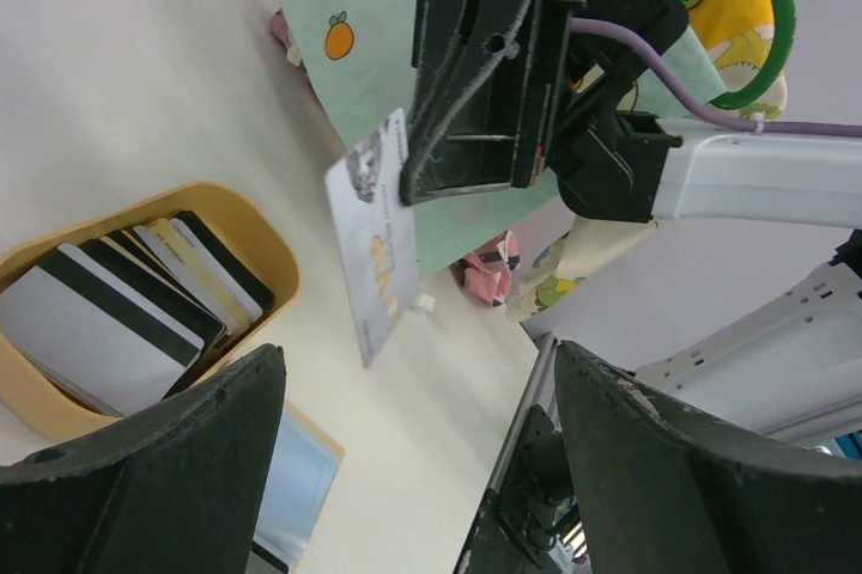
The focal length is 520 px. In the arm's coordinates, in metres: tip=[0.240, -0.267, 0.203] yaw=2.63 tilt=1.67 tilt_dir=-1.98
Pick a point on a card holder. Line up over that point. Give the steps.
Card holder: at (52, 411)
Going straight down, the gripper lands at: (125, 545)
Error right in the picture ≈ -0.060 m
Error up in the picture ≈ 0.031 m
Picture right, in the arm's axes = (cos(yaw), sin(yaw)) = (cos(2.63), sin(2.63)) = (-0.872, 0.490)
Picture up, in the arm's axes = (-sin(yaw), cos(yaw)) = (-0.490, -0.872)
Move = error right · picture right + error up · picture up = -0.060 · (-0.872, 0.490) + 0.031 · (-0.490, -0.872) = (0.037, -0.056) m
Goal = tip + move = (0.240, -0.267) + (0.037, -0.056) = (0.277, -0.323) m
Length of the move = √(0.037² + (-0.056)²) = 0.067 m
Lined up before moving (within 0.02 m)? 0.067 ≥ 0.02, so no
